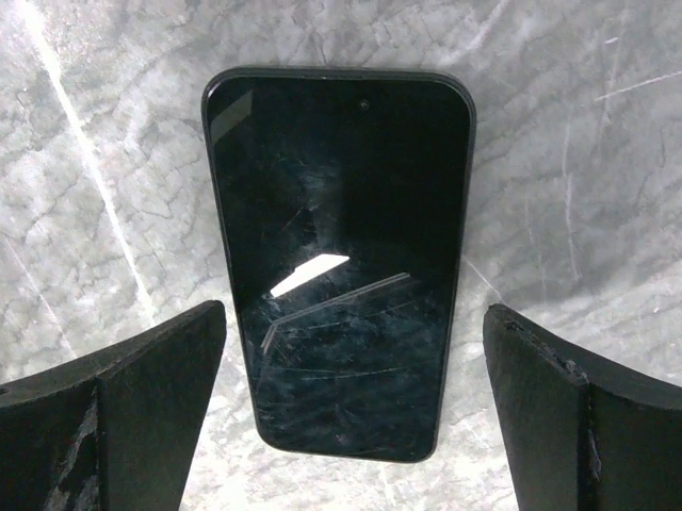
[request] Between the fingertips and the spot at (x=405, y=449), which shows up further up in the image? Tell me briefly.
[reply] The fingertips are further up in the image.
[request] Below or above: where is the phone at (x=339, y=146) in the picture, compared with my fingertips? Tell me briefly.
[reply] The phone at (x=339, y=146) appears above the fingertips in the picture.
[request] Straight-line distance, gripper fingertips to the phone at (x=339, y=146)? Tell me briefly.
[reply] Roughly 55 mm.
